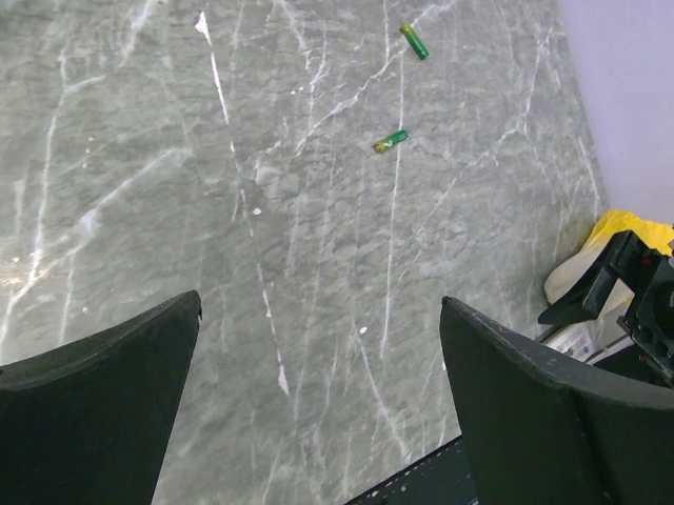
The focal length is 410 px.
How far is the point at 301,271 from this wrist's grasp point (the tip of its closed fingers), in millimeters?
207

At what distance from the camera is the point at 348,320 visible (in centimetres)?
37.1

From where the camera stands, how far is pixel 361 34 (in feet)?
1.419

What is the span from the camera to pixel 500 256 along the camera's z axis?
493 millimetres

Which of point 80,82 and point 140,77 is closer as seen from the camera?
point 80,82

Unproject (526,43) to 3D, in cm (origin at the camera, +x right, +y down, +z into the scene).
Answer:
(27.9, -31.0, 59.7)

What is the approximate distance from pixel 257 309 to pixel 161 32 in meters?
0.233

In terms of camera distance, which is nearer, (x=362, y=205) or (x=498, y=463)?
(x=498, y=463)

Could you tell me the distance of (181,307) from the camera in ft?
0.428

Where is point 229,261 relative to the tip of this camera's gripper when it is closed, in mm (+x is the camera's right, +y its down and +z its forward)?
(-78, -13, 174)

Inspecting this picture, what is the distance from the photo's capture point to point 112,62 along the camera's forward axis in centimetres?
30.1

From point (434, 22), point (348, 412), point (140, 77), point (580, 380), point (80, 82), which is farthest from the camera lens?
point (434, 22)

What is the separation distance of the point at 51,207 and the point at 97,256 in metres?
0.042

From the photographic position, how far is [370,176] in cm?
40.9

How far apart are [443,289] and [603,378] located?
36.1cm

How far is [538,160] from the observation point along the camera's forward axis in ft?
1.859

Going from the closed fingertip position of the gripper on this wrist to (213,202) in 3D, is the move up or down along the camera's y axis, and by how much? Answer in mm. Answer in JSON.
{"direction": "up", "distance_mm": 59}

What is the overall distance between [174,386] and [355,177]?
0.305 m

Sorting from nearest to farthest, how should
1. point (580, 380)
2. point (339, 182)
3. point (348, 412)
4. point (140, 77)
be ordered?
point (580, 380) → point (140, 77) → point (348, 412) → point (339, 182)

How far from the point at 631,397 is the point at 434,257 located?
1.233 feet

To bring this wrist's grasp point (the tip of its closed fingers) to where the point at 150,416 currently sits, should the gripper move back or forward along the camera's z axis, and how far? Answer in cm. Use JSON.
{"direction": "back", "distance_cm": 4.0}

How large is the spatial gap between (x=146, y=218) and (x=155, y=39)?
14.4 centimetres

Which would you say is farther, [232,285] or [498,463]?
[232,285]

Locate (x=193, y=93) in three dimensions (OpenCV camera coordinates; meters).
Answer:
(-0.114, -0.130, 0.329)

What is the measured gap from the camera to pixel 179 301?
0.131 m

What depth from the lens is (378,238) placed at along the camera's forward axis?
403mm

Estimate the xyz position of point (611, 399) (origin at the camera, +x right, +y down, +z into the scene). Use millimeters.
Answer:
(42, 22, 63)
